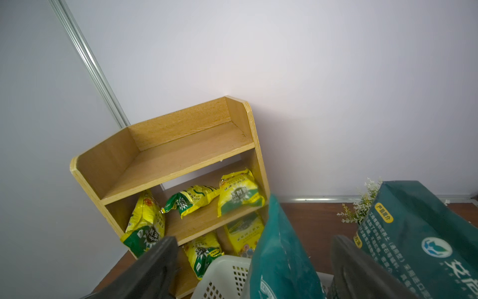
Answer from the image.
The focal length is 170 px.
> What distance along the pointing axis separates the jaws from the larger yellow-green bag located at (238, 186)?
About 29.2 centimeters, forward only.
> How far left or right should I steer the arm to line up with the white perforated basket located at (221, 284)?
My estimate is 5.3 centimeters left.
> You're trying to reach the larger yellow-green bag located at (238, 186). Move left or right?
Pretty sure it's left.
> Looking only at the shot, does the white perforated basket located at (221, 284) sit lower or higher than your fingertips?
The white perforated basket located at (221, 284) is lower in the shot.
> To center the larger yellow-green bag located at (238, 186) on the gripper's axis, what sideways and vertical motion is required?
The gripper should go 1.7 centimeters left and 18.8 centimeters down.
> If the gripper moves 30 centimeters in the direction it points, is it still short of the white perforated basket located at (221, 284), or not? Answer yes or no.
no
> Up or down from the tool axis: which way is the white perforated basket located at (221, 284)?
You'd move down.
